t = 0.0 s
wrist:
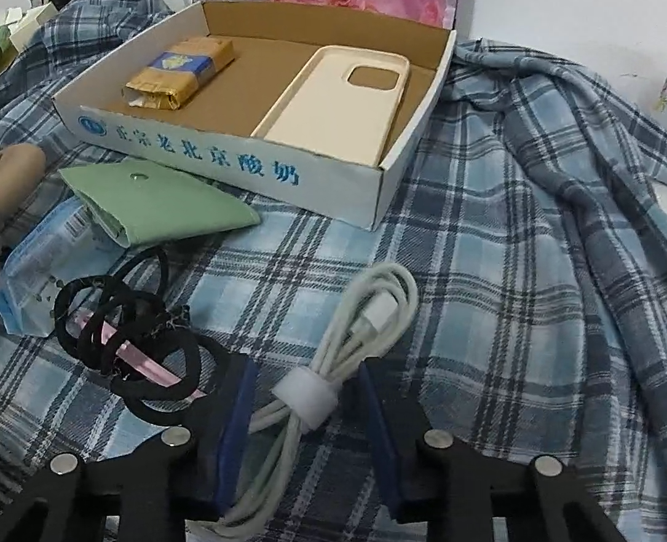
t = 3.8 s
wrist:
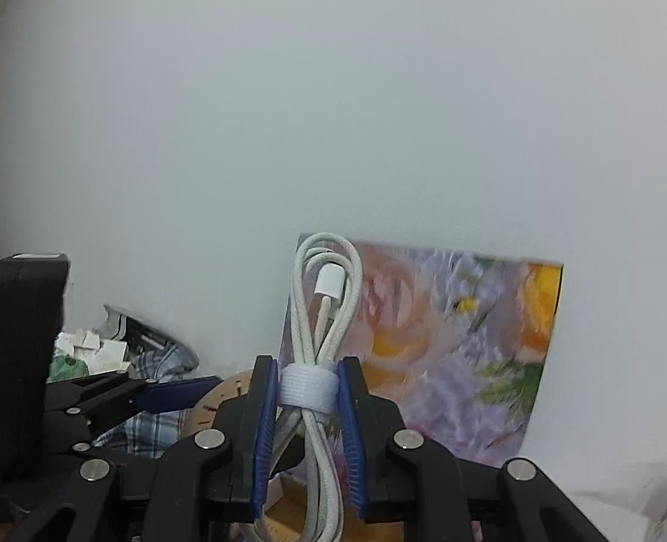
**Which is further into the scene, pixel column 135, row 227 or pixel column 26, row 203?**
pixel column 26, row 203

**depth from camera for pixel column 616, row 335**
0.318m

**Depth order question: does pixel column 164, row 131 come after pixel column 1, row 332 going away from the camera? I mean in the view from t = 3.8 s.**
yes

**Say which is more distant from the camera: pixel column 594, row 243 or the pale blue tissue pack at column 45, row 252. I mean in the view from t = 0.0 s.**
pixel column 594, row 243

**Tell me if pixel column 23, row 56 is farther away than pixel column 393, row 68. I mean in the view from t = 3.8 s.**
yes

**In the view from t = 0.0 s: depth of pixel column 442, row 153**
0.212m

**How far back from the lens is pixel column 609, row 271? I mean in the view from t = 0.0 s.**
0.143m

